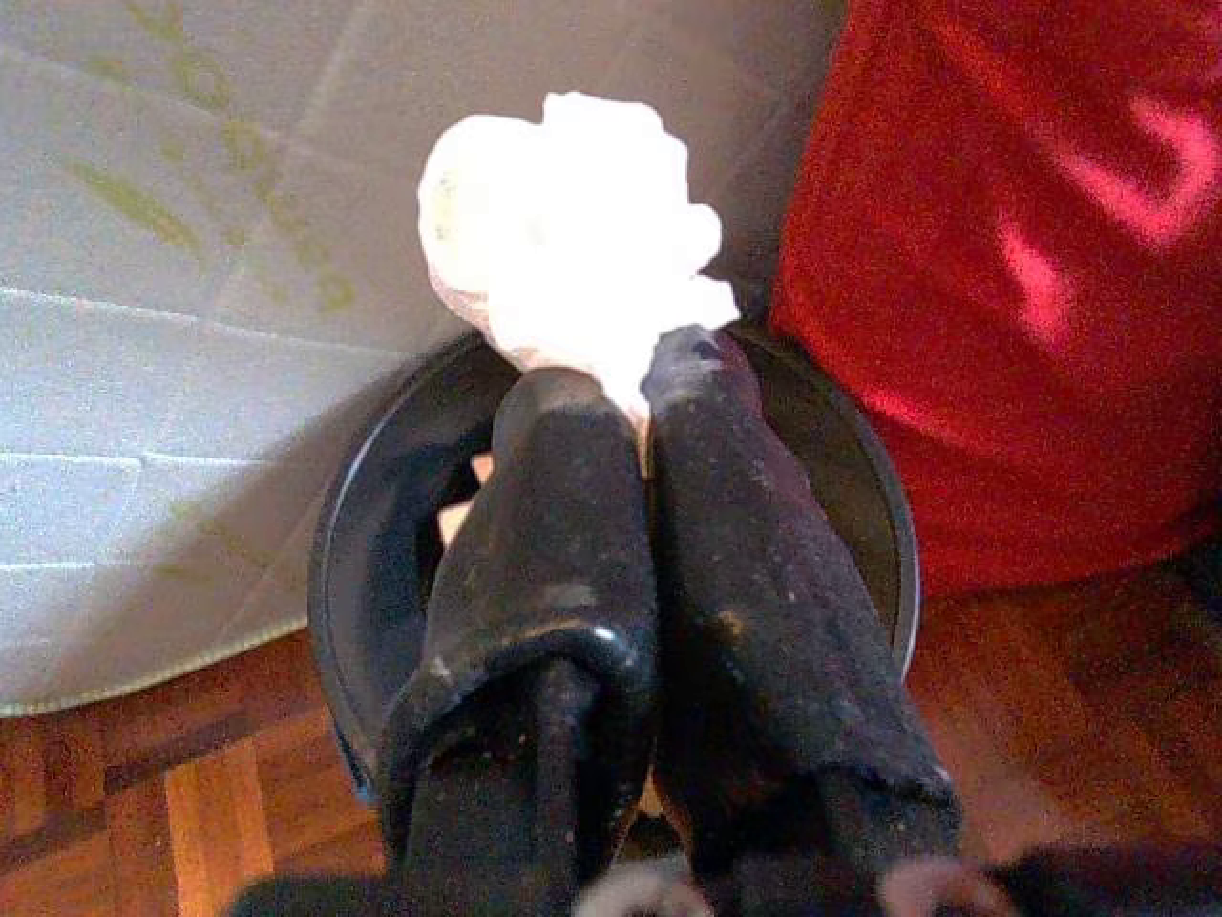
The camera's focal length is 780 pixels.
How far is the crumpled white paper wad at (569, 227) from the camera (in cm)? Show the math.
Physical size: about 3.8 cm
Endpoints: (445, 134), (702, 326)
Apparent size = sqrt((702 - 445)^2 + (326 - 134)^2) = 321 px
Distance = focal length * physical size / apparent size = 780 * 3.8 / 321 = 9.2 cm
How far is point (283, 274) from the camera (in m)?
0.345
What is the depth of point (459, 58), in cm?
29.3
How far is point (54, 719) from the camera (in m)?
0.663
